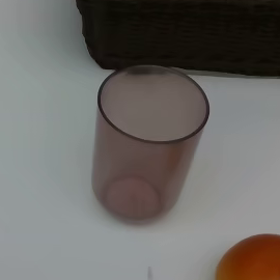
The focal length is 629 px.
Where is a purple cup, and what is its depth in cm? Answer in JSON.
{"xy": [149, 145], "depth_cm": 37.9}
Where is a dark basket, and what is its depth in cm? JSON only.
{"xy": [217, 26], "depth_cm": 49.8}
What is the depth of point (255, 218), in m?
0.467
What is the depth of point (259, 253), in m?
0.397
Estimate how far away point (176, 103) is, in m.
0.424
